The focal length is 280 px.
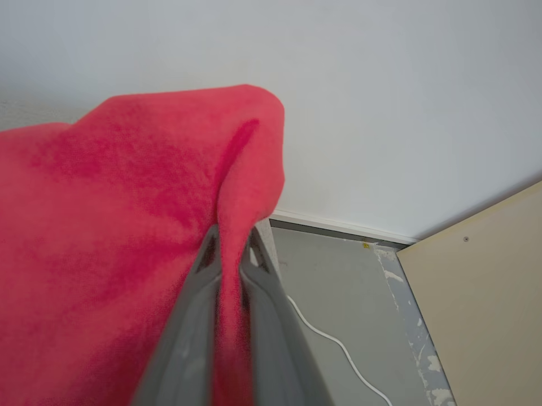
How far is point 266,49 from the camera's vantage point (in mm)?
358

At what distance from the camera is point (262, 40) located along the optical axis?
13.75 inches

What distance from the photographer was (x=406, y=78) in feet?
1.463

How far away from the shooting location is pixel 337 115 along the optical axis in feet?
1.537

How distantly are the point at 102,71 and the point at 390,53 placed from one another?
37.7cm

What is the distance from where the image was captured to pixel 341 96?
1.437 feet

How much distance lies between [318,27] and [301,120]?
0.133 meters

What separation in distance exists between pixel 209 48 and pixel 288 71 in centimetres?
10.6

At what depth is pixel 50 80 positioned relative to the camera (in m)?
0.331

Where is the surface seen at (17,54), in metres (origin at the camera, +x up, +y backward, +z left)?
(0.177, -0.302, 0.299)

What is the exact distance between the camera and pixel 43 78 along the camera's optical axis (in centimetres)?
32.7

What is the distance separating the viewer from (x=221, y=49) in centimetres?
34.8

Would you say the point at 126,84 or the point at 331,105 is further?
the point at 331,105

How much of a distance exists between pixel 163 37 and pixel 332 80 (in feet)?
0.746

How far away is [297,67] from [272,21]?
6.7cm

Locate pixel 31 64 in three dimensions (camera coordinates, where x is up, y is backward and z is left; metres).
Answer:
(0.170, -0.313, 0.288)

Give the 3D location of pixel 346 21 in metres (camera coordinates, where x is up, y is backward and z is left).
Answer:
(0.216, -0.352, -0.089)

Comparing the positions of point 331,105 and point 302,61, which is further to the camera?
point 331,105

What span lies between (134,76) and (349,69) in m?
0.287

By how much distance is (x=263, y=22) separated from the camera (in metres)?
0.335
